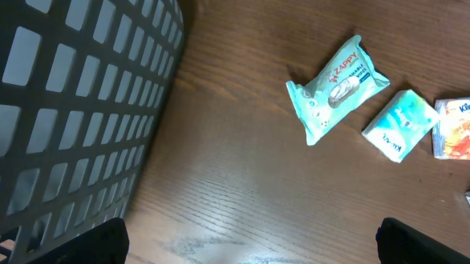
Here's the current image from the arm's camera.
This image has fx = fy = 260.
(1) what in-plane offset gets the end effector aligned with the teal tissue pack at (348,82) in the wrist cam view
Solution: Right by 11.3 cm / up by 0.3 cm
(2) how far till the fingertips are even with the teal tissue pack at (348,82)
Solution: 22.5 cm
